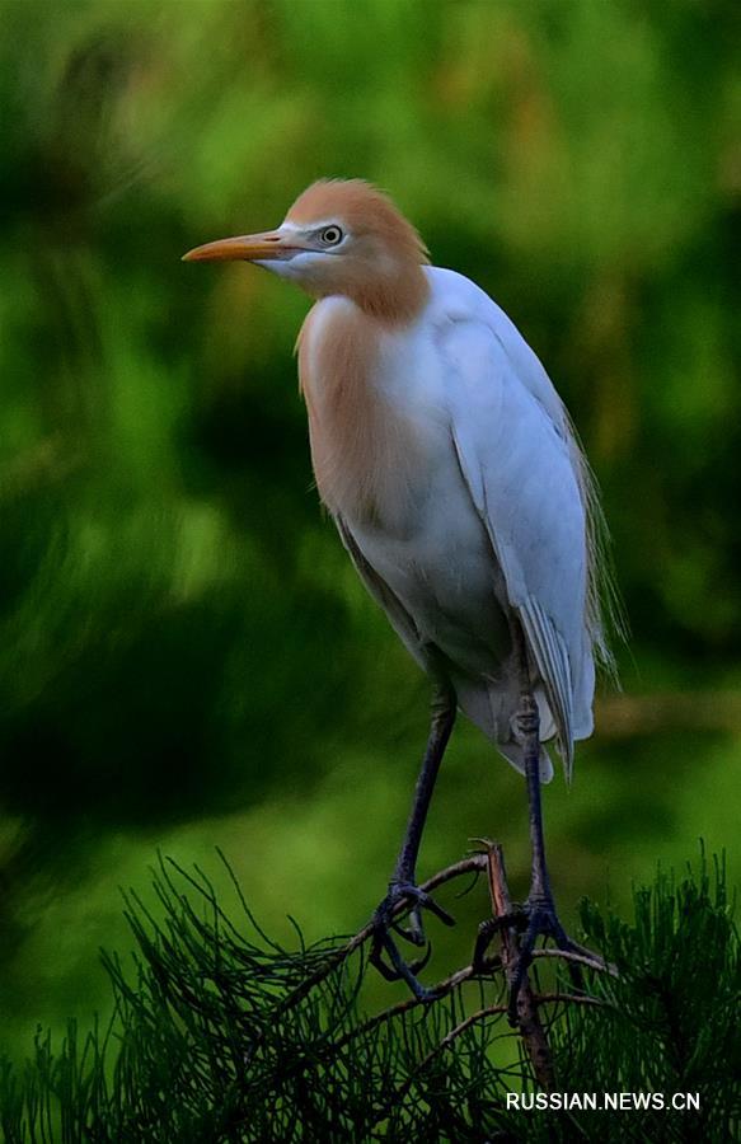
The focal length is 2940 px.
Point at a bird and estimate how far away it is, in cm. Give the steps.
Location: (444, 509)
Edges: (355, 178), (564, 947)
Apparent size = √((564 - 355)² + (947 - 178)²) = 797 px
Actual size ≈ 39.0 cm
Distance = focal length · actual size / apparent size = 2940 · 39.0 / 797 = 143.9 cm
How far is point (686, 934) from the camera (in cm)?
104.0
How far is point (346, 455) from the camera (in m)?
1.443
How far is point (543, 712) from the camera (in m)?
1.489
